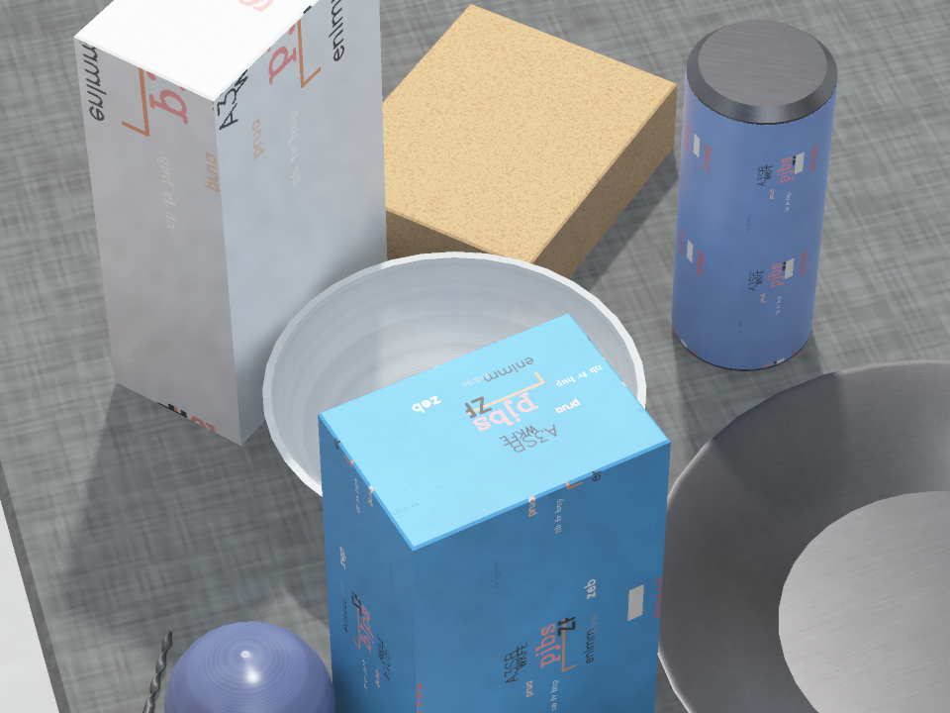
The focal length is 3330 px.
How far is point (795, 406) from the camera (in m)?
1.204
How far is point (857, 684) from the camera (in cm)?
114.0
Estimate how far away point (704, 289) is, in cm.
121.7
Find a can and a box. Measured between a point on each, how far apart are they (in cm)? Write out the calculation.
Can: pixel (751, 193), depth ≈ 117.3 cm
Box: pixel (228, 184), depth ≈ 112.7 cm
Offset in the image plane ≈ 18.1 cm
Depth offset = 117.3 - 112.7 = 4.6 cm
Straight-line distance = sqrt(offset in the image plane^2 + depth offset^2) = sqrt(18.1^2 + 4.6^2) = 18.7 cm
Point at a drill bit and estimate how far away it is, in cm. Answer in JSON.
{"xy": [159, 669], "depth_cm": 114.6}
